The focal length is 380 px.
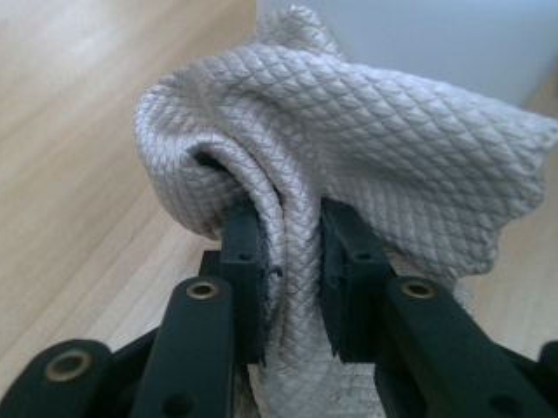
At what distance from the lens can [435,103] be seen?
0.252 ft

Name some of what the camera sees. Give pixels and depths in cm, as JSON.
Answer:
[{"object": "bunched grey quilted cloth", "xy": [333, 157], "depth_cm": 9.3}]

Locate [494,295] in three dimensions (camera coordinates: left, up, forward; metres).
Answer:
(-0.092, -0.037, 0.170)

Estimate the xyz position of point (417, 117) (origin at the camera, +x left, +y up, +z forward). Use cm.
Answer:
(-2.8, 1.8, 7.8)

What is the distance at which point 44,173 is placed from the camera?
17.7 cm

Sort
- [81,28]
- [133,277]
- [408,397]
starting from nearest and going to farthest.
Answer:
[408,397], [133,277], [81,28]

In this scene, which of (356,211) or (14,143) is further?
(14,143)

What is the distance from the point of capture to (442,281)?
0.316 ft

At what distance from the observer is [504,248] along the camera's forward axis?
0.180m

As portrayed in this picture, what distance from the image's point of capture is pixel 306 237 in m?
0.093

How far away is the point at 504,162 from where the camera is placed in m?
0.075

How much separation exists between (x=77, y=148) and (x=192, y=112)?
0.369 feet

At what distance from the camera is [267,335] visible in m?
0.092

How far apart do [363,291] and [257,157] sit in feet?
0.130

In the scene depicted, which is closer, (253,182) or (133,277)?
(253,182)

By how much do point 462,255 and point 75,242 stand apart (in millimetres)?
151

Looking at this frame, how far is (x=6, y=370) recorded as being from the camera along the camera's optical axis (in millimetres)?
138

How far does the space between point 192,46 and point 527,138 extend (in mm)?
197
